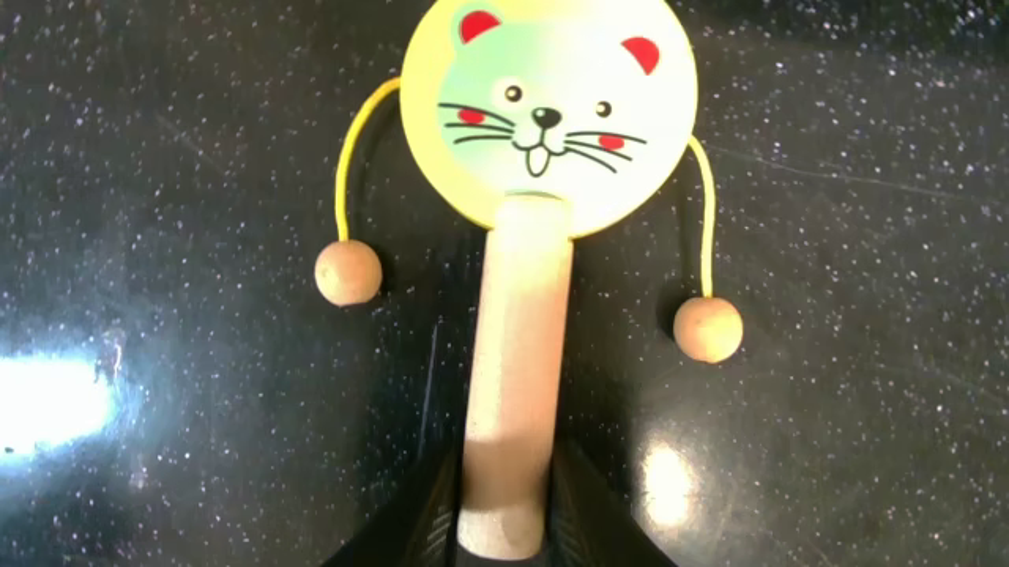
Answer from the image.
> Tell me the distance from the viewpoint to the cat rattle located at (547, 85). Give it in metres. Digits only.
0.08
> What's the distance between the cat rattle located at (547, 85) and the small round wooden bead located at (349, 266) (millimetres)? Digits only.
44
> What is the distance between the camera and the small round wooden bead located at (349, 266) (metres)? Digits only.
0.09
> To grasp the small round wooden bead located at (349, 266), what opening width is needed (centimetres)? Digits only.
1
